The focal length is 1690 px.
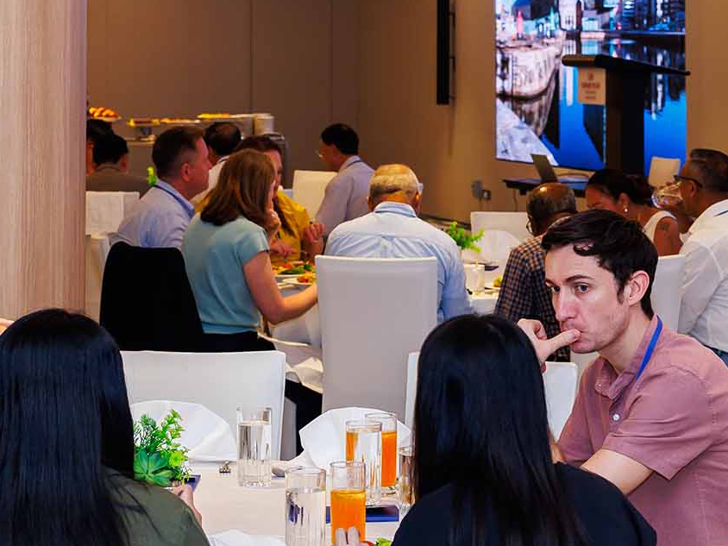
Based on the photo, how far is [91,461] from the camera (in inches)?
89.8

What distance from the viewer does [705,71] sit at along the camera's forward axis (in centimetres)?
1253

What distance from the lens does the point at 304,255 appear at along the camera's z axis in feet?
28.0

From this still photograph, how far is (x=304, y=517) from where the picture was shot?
2.96m

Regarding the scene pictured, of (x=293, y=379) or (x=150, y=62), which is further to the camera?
(x=150, y=62)

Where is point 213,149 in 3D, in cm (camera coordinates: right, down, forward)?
(-88, -72, 985)

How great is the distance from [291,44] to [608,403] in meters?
16.3

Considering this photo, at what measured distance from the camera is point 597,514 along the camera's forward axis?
2503 millimetres

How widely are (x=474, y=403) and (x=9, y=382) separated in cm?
66

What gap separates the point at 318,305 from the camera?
620 centimetres

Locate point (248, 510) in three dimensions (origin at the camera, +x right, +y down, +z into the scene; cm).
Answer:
(-23, 47, 332)

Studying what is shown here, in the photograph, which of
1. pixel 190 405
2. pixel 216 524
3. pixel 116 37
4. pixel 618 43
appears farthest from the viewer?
pixel 116 37

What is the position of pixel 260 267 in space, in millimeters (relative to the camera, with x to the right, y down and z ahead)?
(-386, -19, 6254)

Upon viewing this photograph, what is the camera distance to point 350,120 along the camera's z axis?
19600 millimetres

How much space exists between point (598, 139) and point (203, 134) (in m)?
5.11

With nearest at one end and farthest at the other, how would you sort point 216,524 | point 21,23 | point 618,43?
point 216,524 → point 21,23 → point 618,43

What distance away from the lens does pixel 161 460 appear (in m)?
2.95

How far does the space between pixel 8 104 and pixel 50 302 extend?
1.93 feet

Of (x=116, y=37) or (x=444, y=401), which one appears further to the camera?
(x=116, y=37)

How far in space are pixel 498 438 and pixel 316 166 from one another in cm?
1706

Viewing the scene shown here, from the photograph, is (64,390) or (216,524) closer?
(64,390)

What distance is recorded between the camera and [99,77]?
61.1ft

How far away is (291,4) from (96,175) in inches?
392
